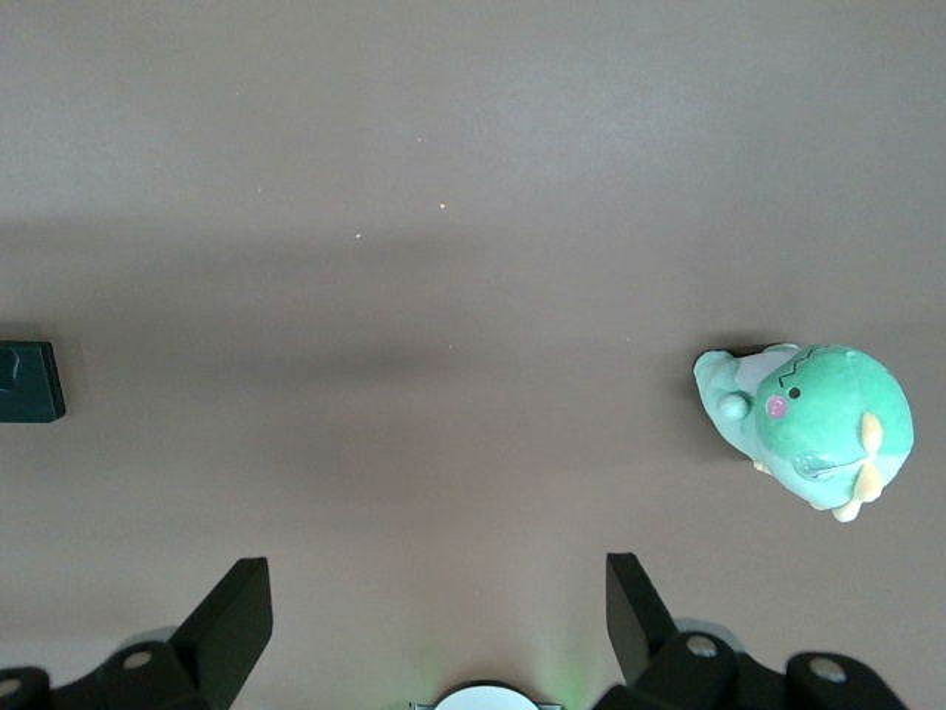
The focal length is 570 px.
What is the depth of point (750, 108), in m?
0.495
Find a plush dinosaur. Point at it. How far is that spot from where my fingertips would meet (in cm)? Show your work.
Where the fingertips would meet: at (438, 565), depth ≈ 16.4 cm
Plush dinosaur: at (819, 417), depth ≈ 40.4 cm
Forward = object depth - fingertip depth = 40.4 - 16.4 = 24.0 cm
Right of the fingertips ≈ 25.5 cm
Down from the fingertips ≈ -1.7 cm
Total distance = √(forward² + right² + down²) = √(24.0² + 25.5² + (-1.7)²) = 35.1 cm
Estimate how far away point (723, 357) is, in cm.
54.3
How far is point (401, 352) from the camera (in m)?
0.569
